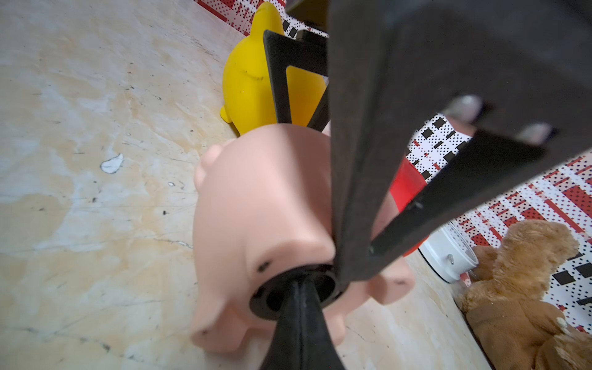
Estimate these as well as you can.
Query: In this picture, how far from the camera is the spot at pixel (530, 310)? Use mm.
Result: 262
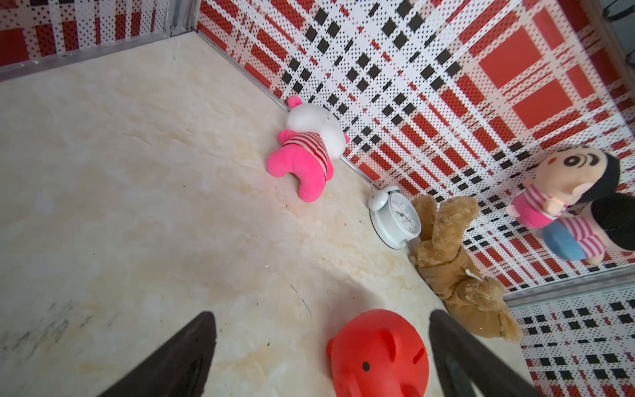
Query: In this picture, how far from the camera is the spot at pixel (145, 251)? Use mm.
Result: 229
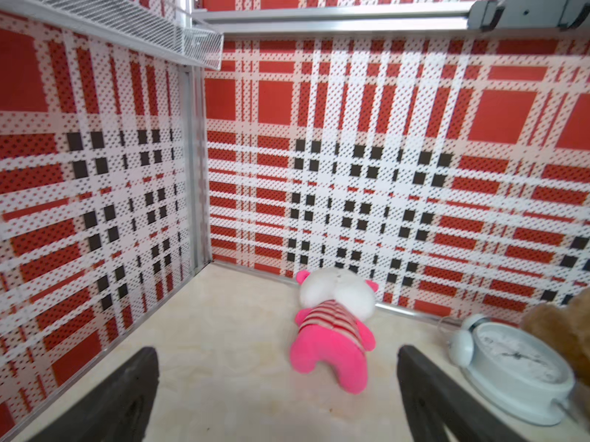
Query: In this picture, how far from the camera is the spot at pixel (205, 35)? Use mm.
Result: 391
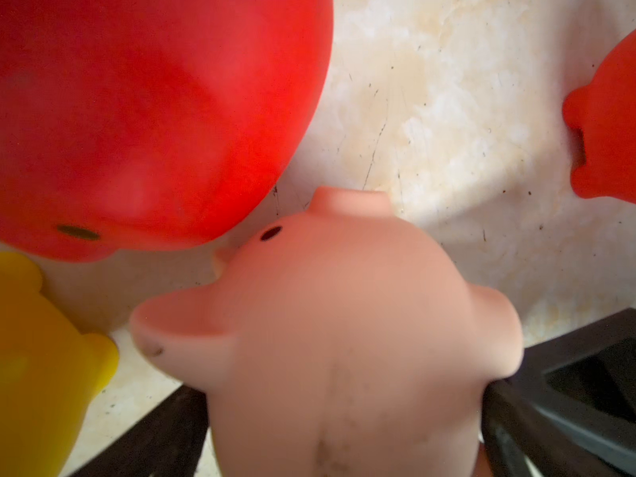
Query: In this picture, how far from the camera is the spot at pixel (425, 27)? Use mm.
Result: 155
